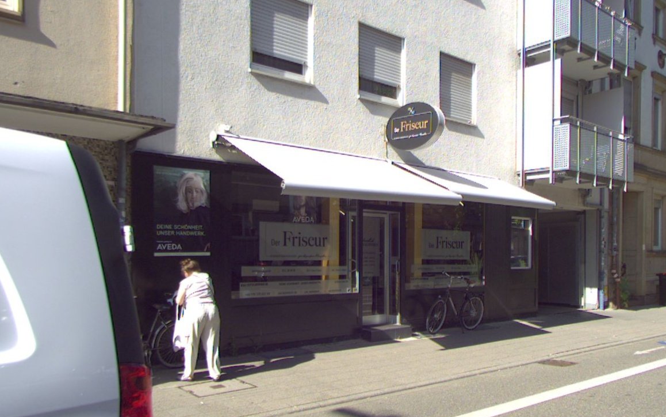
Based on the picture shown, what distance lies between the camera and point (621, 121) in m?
17.0

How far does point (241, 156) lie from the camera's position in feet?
28.8

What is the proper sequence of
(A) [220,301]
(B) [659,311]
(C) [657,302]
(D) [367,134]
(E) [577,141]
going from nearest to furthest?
(A) [220,301] → (D) [367,134] → (E) [577,141] → (B) [659,311] → (C) [657,302]

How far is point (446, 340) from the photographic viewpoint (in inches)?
395

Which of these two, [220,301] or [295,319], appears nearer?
[220,301]

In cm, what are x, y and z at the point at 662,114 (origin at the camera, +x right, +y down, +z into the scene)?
(1121, -304, 1957)

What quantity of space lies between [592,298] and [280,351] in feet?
36.2

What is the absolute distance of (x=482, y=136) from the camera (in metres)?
12.7

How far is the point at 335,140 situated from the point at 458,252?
150 inches

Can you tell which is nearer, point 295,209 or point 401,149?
point 295,209

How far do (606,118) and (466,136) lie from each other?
525 centimetres

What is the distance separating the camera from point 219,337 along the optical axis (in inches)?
278

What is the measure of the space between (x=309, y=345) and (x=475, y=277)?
4.25m

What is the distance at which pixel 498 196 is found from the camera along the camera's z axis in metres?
10.4

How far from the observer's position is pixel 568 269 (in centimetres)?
1666

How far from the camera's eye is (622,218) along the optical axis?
54.8ft

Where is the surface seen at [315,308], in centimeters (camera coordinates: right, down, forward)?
(-30, 161, 945)

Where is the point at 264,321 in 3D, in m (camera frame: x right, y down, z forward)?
(-1.06, 1.67, 8.73)

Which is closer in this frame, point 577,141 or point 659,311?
point 577,141

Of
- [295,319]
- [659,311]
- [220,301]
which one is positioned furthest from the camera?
[659,311]

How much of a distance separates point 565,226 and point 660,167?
455 cm

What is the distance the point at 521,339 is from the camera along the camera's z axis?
10.4m

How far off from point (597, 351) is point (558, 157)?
4615 mm
